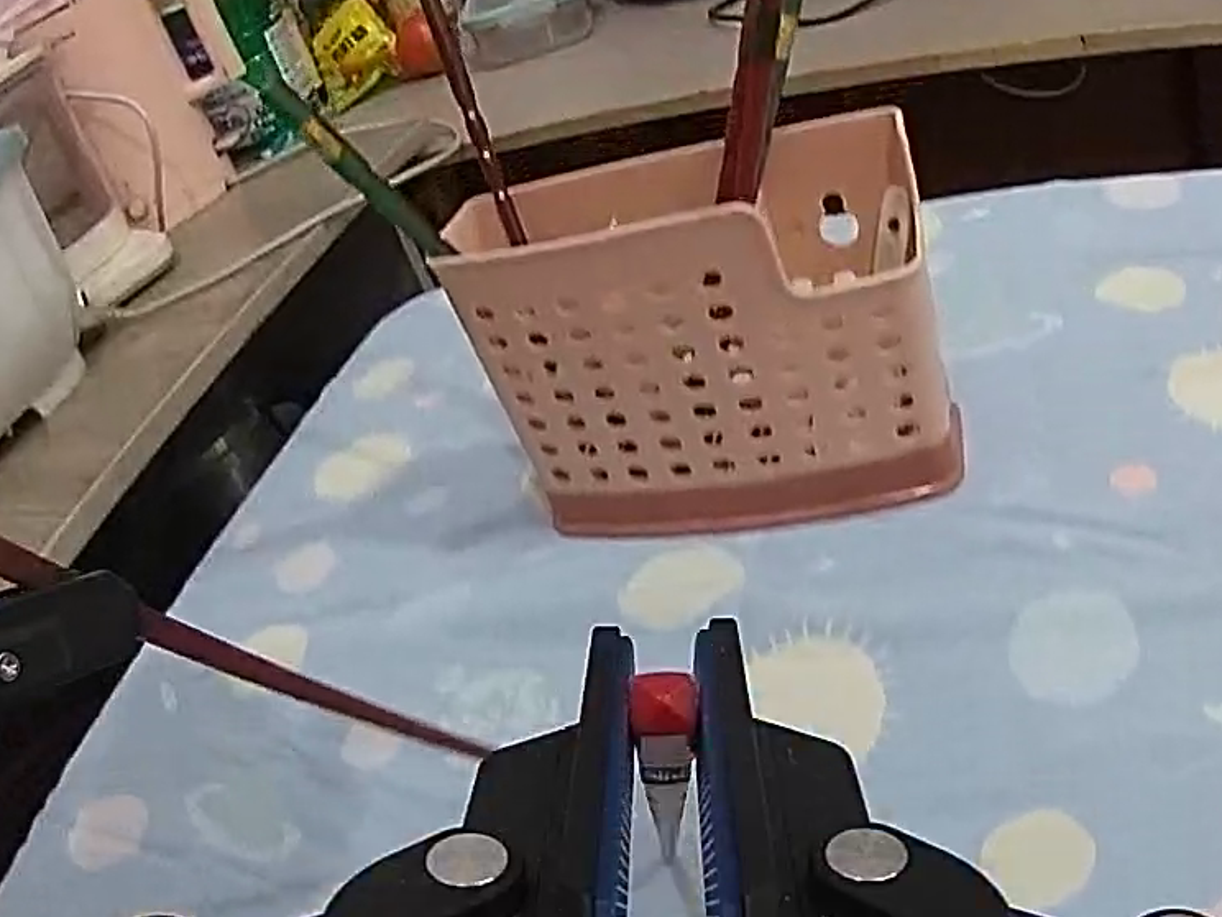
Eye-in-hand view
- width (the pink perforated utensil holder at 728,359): 18.0 centimetres
